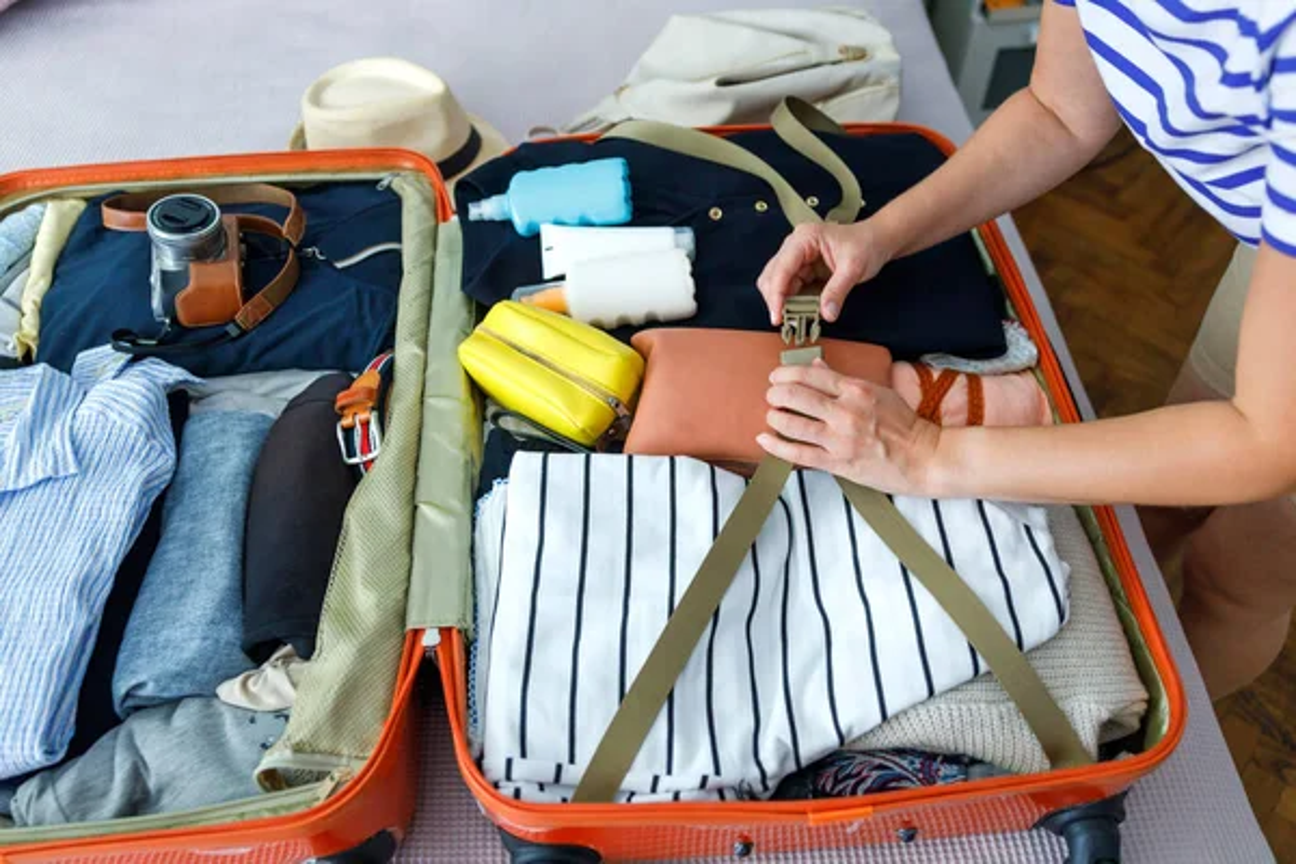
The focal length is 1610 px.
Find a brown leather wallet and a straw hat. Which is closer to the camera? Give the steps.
Brown leather wallet: at (722, 389), depth ~ 119.7 cm
Straw hat: at (394, 115), depth ~ 148.3 cm
Depths: 119.7 < 148.3
Answer: brown leather wallet
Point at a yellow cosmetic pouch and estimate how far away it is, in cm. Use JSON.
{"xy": [554, 372], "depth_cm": 120.7}
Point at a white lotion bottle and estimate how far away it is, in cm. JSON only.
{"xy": [621, 290], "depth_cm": 126.9}
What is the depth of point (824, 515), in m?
1.15
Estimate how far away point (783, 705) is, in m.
1.08
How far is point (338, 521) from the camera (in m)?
1.21
